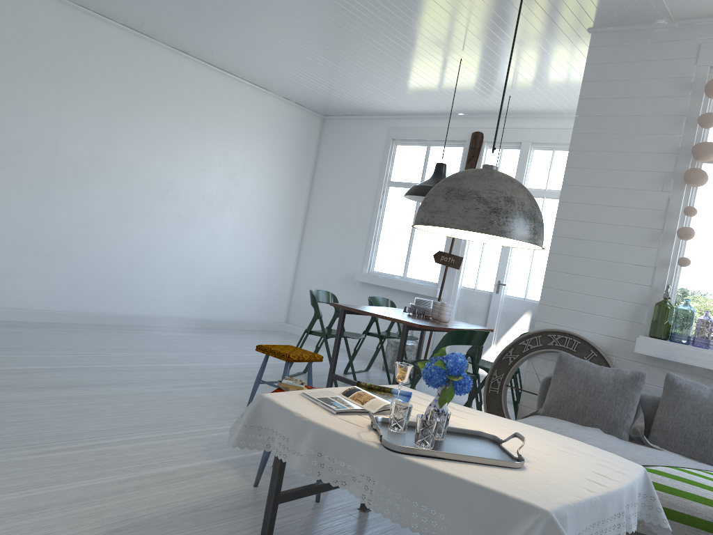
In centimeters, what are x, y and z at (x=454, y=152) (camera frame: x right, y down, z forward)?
(139, -179, 878)

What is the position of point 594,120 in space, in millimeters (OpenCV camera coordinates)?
(1986, -1318, 5156)

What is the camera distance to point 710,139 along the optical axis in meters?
4.66

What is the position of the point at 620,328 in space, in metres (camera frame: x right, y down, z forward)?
(2.08, 0.39, 4.88)

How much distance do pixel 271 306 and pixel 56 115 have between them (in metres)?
4.37

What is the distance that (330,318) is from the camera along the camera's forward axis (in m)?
9.85

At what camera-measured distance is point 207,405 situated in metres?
5.07

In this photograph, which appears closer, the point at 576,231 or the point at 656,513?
the point at 656,513

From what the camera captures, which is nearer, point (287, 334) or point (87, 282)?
point (87, 282)

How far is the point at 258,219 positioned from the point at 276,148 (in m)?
1.16

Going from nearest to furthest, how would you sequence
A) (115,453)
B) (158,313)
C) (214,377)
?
(115,453)
(214,377)
(158,313)

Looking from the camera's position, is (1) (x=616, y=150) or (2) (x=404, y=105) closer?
(1) (x=616, y=150)

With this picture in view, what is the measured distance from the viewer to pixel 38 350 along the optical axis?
5.84 metres

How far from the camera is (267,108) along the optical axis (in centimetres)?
941

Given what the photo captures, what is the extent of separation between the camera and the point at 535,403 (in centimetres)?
524

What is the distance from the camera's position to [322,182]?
33.6 ft

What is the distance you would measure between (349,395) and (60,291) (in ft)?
18.6

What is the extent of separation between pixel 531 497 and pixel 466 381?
715 mm

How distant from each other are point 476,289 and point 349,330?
223 cm

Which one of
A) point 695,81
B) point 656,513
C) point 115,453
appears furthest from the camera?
point 695,81

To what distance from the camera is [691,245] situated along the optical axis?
4.68 meters

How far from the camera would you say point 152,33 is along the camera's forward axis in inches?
298

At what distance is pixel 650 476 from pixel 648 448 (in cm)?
58
